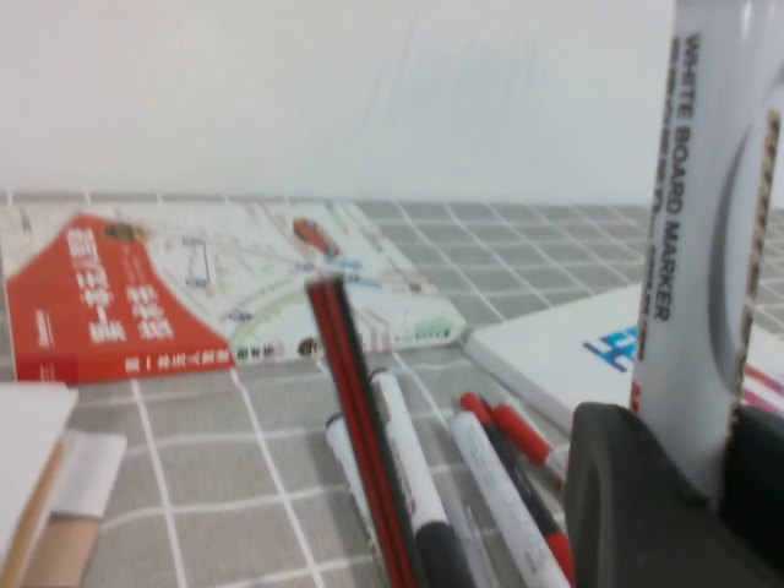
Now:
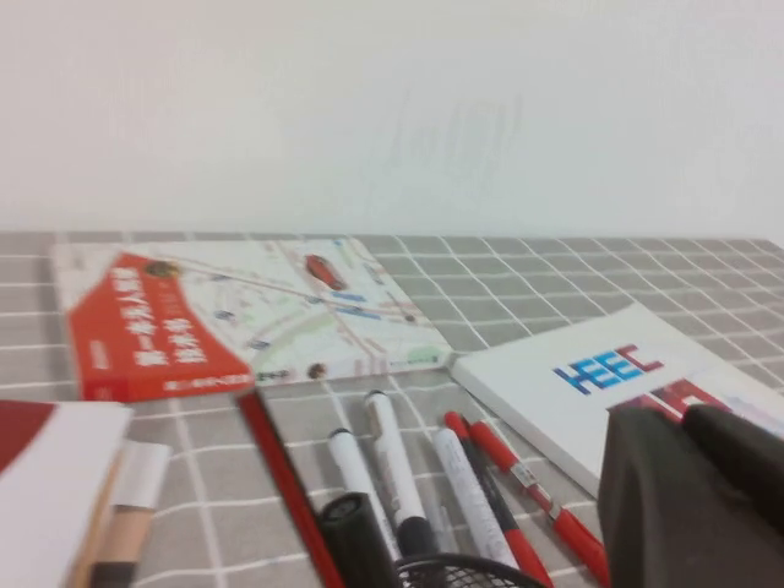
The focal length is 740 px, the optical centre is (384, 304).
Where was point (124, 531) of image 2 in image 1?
[63, 546]
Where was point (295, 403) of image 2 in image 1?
[284, 384]
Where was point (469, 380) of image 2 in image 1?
[486, 356]
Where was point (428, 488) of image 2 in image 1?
[447, 483]
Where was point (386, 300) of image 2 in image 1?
[387, 268]
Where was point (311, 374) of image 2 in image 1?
[302, 350]
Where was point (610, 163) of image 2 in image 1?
[628, 122]
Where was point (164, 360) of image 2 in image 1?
[123, 335]
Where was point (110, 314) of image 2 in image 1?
[59, 281]
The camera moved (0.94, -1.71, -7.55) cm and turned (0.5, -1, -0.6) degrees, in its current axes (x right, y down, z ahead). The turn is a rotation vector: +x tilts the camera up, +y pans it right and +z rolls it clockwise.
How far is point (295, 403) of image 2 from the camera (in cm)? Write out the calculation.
In image 1: (284, 384)
Lens distortion: small
With the camera's turn undone = (284, 384) rotated by (-0.5, 1, 0.6) degrees = (296, 389)
Shift in y = 389 - 403 = -14 px
Pixels from centre = 389 - 304 = 85 px
Depth = (focal length · move down - pixels from centre · move ahead) / shift = (740 · (-1.71) - 85 · (-7.55)) / (-14) = (-1265.4 - (-641.75)) / (-14) = -623.65 / (-14) = 44.5 cm
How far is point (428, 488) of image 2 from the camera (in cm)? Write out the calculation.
In image 1: (447, 483)
Lens distortion: small
With the camera's turn undone = (447, 483) rotated by (-0.5, 1, 0.6) degrees = (458, 491)
Shift in x = 458 - 428 = 30 px
Pixels from centre = 458 - 384 = 74 px
Depth = (focal length · move right - pixels from centre · move ahead) / shift = (740 · 0.94 - 74 · (-7.55)) / 30 = (695.6 - (-558.7)) / 30 = 1254.3 / 30 = 41.8 cm
